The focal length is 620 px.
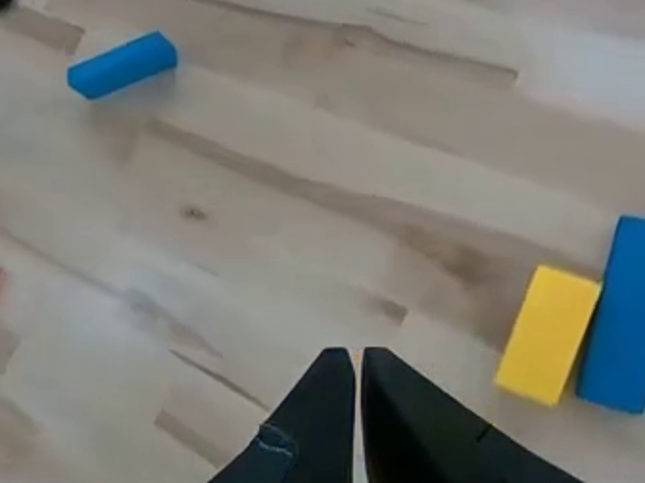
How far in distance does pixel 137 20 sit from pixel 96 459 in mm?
310

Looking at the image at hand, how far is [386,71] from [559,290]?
0.558ft

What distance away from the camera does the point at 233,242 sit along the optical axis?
0.389 meters

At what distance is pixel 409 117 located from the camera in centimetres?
36.8

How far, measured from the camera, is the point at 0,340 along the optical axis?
43.4 cm

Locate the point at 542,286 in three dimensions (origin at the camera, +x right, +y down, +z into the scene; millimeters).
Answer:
(103, 21, 293)

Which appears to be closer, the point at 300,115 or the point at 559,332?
the point at 559,332

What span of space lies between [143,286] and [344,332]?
0.464ft

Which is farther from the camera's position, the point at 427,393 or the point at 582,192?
the point at 582,192

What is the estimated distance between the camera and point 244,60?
419mm

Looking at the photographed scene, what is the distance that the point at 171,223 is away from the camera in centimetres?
40.7

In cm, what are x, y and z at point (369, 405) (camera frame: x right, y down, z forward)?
(0.7, 2.4, 9.1)

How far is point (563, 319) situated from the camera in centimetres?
28.6

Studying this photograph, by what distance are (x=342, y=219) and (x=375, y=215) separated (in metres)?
0.020

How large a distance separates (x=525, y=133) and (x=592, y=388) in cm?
13.9

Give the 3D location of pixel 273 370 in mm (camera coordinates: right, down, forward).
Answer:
(-29, 75, 359)

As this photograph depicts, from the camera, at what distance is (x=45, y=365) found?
0.415 metres

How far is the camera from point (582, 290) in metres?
0.286

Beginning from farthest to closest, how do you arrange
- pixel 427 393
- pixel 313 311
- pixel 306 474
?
pixel 313 311 > pixel 427 393 > pixel 306 474

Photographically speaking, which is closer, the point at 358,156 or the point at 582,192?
the point at 582,192

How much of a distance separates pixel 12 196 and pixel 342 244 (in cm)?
26.6

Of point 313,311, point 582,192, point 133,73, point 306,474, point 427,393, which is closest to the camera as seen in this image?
point 306,474

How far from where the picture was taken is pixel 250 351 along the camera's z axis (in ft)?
1.203
